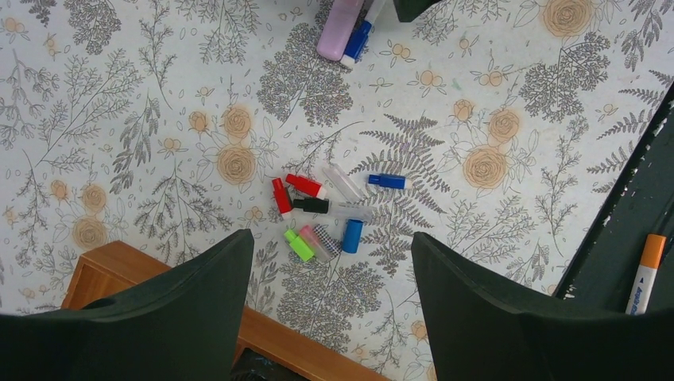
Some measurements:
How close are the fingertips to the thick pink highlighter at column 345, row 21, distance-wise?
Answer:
approximately 0.220 m
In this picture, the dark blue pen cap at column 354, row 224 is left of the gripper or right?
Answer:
right
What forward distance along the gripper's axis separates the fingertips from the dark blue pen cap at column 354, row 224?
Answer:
approximately 0.104 m
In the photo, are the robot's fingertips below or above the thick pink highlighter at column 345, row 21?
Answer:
below
